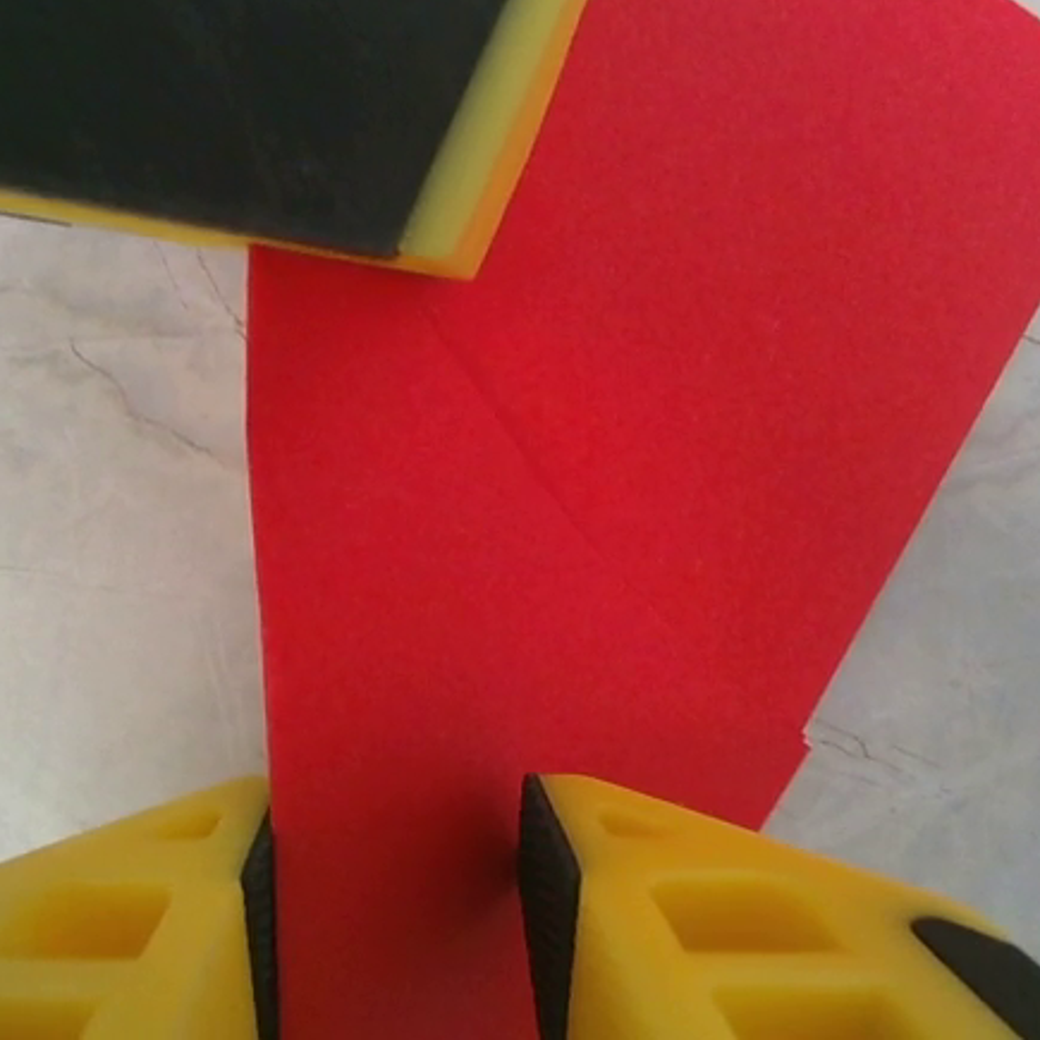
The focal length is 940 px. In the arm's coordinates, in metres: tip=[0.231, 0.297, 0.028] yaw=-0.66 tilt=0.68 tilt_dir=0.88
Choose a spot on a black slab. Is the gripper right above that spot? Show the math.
Black slab: at (75, 60)
Where the gripper would land: (406, 810)
Gap right in the image ≈ -0.015 m
Gap up in the image ≈ 0.035 m
Image right, in the arm's axes = (cos(yaw), sin(yaw)) = (cos(-0.66), sin(-0.66)) = (0.790, -0.613)
Image up, in the arm's axes = (-sin(yaw), cos(yaw)) = (0.613, 0.790)
Move = gap right * image right + gap up * image up = -0.015 * (0.790, -0.613) + 0.035 * (0.613, 0.790) = (0.010, 0.037) m
Target = tip + move = (0.231, 0.297) + (0.010, 0.037) = (0.241, 0.334) m
Length of the move = sqrt(0.010^2 + 0.037^2) = 0.038 m
Lined up (within 0.02 m)? 0.038 >= 0.02, so no
